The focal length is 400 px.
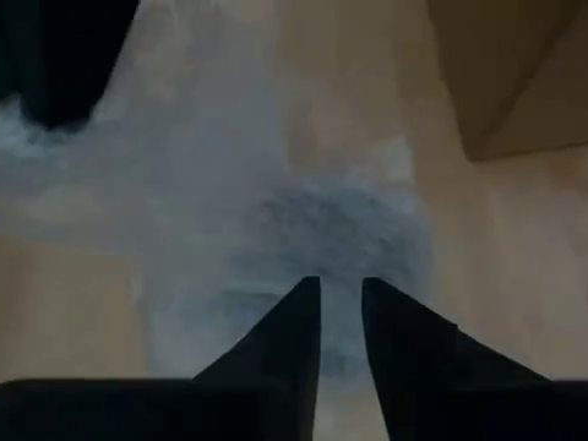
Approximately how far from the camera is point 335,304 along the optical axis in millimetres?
264

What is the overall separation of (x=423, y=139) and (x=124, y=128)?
235 mm

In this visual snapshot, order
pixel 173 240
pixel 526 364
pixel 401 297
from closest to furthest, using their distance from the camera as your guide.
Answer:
pixel 401 297 → pixel 526 364 → pixel 173 240

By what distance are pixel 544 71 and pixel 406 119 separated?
12.1 centimetres

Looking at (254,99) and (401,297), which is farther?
(254,99)

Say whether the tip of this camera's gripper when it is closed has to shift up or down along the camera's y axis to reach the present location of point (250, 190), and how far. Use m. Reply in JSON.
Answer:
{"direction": "up", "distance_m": 0.041}

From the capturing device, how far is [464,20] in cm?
24.4

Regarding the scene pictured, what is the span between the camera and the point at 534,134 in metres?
0.241

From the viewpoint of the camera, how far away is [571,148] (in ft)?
0.891

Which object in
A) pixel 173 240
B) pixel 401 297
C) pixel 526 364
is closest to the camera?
pixel 401 297

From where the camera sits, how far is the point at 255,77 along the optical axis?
0.322 metres

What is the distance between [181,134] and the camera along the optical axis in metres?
0.316

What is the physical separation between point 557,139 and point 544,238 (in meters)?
0.065

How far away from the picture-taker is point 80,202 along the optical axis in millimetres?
311

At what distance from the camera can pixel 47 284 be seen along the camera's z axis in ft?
0.969

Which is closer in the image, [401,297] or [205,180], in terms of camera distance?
[401,297]

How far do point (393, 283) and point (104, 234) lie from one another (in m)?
0.214

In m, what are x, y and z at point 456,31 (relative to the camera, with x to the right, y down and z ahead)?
(0.108, -0.126, 0.263)

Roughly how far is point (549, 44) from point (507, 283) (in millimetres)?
148

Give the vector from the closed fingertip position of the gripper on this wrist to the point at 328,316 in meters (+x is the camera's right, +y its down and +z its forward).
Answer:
(0.010, 0.044, 0.153)

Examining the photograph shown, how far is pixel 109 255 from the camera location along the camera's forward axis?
11.62 inches

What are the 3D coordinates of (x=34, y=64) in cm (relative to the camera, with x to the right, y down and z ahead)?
(-4.9, -3.0, 7.6)

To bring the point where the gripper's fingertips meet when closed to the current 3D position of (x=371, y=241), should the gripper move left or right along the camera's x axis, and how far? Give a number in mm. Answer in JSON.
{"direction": "right", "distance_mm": 41}

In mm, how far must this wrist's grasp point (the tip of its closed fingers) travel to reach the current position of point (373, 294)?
19

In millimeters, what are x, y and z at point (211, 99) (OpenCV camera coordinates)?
(-66, -97, 321)

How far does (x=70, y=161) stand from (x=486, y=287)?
1.069 feet
